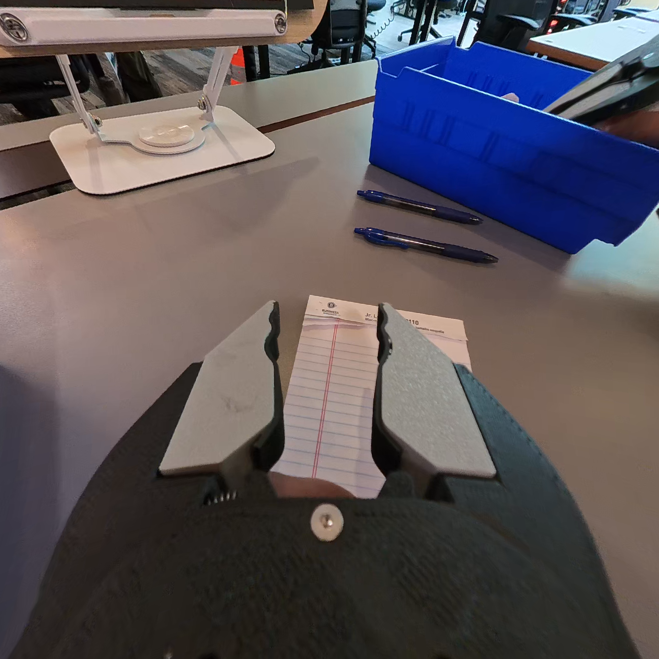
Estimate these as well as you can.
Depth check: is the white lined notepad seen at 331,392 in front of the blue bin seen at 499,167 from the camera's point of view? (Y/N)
Y.
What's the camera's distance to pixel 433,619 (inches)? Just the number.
1.6
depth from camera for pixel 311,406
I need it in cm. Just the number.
17.7
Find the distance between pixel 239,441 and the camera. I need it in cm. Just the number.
6.7
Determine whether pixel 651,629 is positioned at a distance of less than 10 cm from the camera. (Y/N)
N.
